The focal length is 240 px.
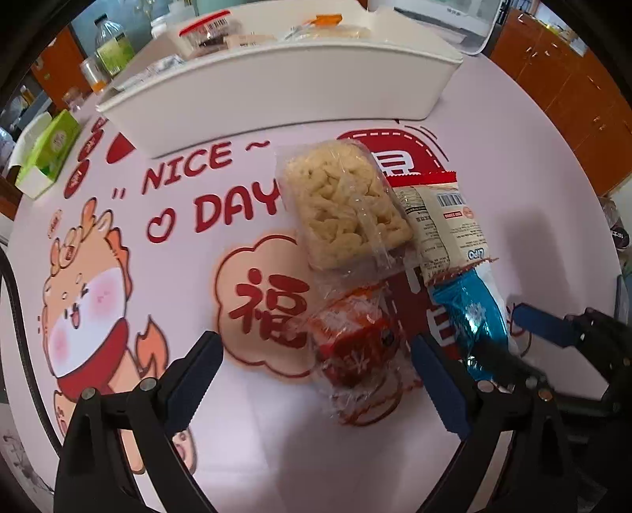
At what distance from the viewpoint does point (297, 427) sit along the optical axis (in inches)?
4.93

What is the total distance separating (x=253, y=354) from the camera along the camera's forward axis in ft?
0.454

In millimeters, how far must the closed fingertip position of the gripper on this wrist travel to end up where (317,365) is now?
25

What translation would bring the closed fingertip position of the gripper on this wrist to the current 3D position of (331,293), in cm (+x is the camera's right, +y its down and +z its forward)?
(1.1, -1.9, 1.9)

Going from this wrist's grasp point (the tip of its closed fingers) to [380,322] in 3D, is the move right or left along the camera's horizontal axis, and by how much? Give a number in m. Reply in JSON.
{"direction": "right", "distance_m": 0.033}

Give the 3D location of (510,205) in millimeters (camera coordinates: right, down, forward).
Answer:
(191, -61, 174)

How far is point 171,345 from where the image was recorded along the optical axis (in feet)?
0.453

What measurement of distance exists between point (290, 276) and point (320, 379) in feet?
0.219

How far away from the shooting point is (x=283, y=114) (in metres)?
0.176

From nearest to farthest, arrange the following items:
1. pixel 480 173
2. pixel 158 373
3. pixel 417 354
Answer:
pixel 417 354
pixel 158 373
pixel 480 173

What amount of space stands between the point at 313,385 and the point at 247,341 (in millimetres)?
48

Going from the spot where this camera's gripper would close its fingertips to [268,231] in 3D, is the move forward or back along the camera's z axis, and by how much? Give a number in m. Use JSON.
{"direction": "forward", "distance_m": 0.031}

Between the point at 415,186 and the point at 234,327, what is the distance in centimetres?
15.9

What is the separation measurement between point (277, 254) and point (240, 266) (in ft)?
0.085

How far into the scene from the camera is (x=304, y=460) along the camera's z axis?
118 millimetres

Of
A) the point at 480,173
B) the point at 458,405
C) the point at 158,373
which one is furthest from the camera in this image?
the point at 480,173

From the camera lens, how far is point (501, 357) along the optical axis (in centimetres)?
9.8

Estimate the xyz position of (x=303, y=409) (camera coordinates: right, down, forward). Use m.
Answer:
(-0.007, 0.086, 0.129)

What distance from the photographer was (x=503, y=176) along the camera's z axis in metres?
0.185

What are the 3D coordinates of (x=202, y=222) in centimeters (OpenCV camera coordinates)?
(-8.2, -3.3, 16.4)

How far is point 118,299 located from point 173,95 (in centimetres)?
16.3

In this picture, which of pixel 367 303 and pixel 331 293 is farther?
pixel 331 293

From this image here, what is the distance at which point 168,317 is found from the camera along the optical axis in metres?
0.144

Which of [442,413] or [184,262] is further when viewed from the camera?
[184,262]

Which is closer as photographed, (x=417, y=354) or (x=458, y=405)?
(x=458, y=405)

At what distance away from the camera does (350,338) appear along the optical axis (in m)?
0.111

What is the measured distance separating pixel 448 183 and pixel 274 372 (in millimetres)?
188
